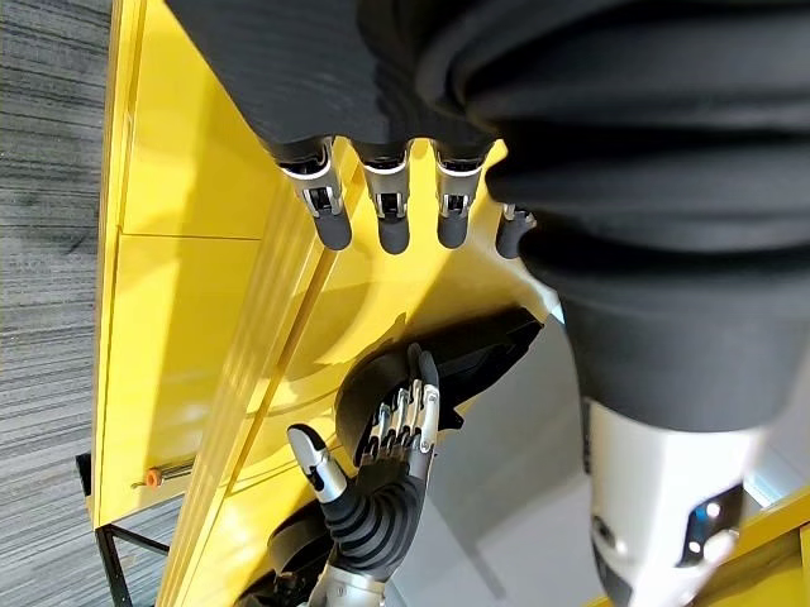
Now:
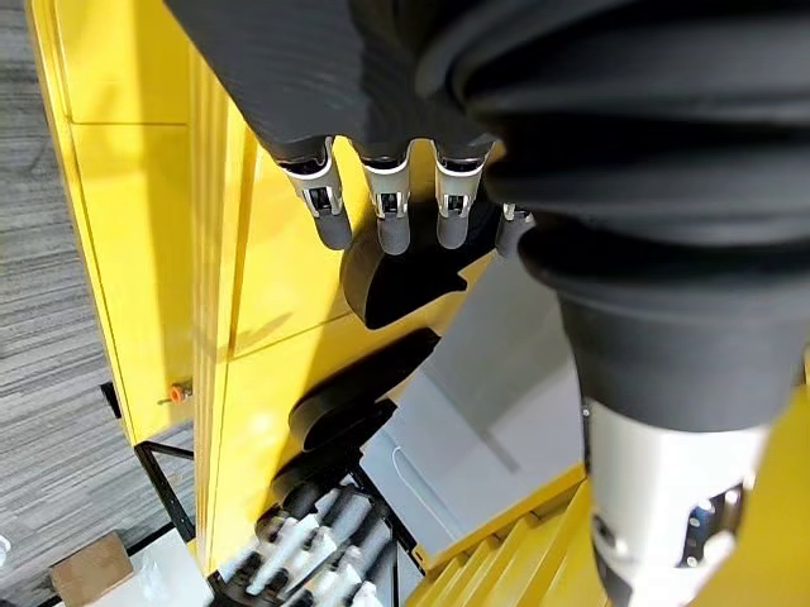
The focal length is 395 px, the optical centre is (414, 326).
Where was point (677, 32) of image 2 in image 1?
on the gripper
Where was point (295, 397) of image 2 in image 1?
[282, 518]
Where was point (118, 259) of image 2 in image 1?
[131, 348]
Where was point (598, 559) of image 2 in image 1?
on the gripper
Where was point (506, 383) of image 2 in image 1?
[494, 500]
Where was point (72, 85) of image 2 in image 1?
[130, 204]
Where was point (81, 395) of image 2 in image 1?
[55, 464]
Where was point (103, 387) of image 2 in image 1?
[78, 458]
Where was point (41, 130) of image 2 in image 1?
[85, 222]
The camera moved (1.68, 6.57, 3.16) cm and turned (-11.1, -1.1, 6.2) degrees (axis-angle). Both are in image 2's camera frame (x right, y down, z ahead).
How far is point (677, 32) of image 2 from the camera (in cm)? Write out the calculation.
Same point in image 1: it moves with the camera, so can't triangulate
Estimated depth ≈ 3.9 cm
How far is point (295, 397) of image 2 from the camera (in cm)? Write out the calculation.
Same point in image 1: (282, 518)
Lens distortion: small
Without the rotation = (282, 518) rotated by (11.1, 1.1, -6.2) degrees = (315, 441)
Parallax in y = 441 - 397 = 44 px
Pixels from centre = 441 - 326 = 115 px
Depth = (focal length · move down - pixels from centre · move ahead) / parallax = (395 · 6.57 - 115 · 3.16) / 44 = (2595.15 - 363.4) / 44 = 2231.75 / 44 = 50.7 cm
